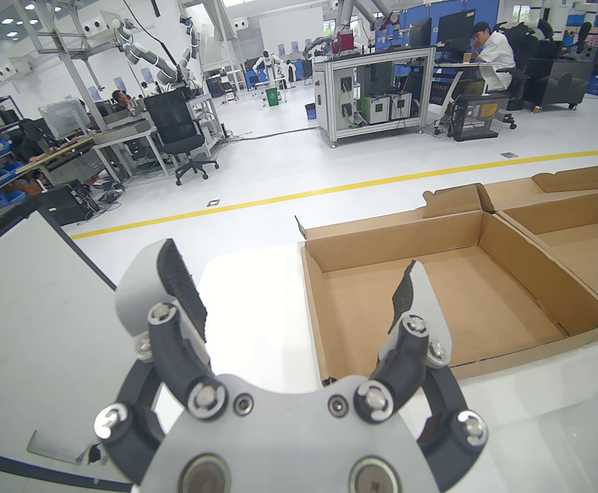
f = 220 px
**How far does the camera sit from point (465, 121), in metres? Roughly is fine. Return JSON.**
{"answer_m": 2.42}

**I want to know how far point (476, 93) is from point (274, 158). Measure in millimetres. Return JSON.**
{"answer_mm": 2548}

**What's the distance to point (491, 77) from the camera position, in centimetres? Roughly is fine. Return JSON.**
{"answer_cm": 242}

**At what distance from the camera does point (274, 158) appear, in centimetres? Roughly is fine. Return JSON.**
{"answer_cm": 300}

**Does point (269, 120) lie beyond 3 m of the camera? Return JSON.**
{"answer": true}

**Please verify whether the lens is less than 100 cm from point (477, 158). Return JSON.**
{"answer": false}

